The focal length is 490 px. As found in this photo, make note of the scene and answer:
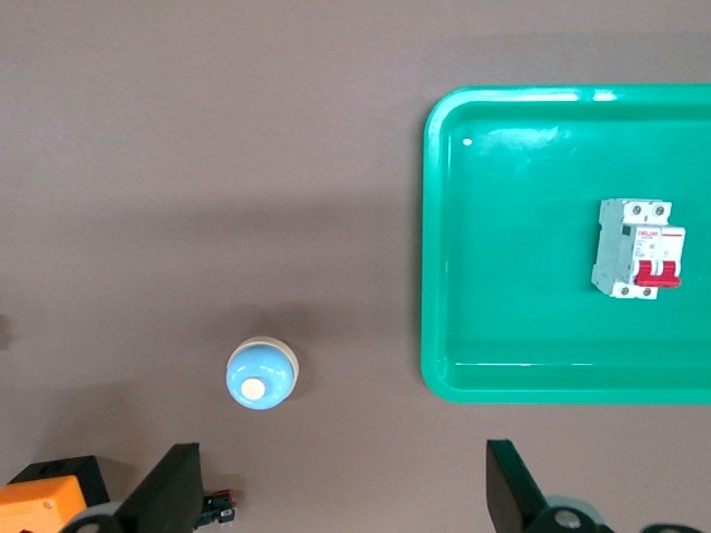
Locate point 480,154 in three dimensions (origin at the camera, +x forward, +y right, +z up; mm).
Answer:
(404, 104, 93)

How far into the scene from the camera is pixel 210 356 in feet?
1.51

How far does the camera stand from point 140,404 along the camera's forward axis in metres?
0.48

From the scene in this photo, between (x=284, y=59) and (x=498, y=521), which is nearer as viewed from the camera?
(x=498, y=521)

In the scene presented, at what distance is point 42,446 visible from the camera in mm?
496

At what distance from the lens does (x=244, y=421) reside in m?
0.47

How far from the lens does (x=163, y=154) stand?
422mm

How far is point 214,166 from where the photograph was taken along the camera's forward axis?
0.42 m

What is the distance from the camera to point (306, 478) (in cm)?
48.5

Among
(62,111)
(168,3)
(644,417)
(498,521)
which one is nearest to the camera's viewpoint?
(498,521)

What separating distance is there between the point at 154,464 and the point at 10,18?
415 mm

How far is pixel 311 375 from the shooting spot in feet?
1.51

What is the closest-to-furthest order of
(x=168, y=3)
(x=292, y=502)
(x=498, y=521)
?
(x=498, y=521)
(x=168, y=3)
(x=292, y=502)

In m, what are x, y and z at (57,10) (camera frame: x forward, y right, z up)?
(0.401, -0.239, 0.205)

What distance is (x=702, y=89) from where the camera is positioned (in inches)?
14.11

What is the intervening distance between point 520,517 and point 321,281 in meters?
0.34

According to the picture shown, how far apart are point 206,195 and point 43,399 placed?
0.27m

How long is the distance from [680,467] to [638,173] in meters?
0.29

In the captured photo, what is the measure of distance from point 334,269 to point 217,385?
0.16m

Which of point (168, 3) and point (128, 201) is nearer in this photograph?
point (168, 3)

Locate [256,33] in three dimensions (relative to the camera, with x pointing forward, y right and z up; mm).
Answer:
(395, -79, 187)

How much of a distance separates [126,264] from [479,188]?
0.32 metres

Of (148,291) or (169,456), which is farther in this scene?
(148,291)
